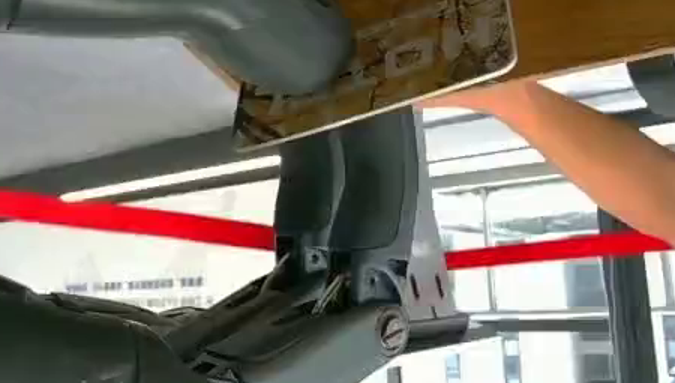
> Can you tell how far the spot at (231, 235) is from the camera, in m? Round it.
1.1 meters
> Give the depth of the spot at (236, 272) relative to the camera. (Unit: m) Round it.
3.2 meters
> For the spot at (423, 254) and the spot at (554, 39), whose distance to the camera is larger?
The spot at (423, 254)
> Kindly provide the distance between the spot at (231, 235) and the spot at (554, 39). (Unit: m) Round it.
1.0 meters
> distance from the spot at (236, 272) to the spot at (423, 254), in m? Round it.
2.1 meters
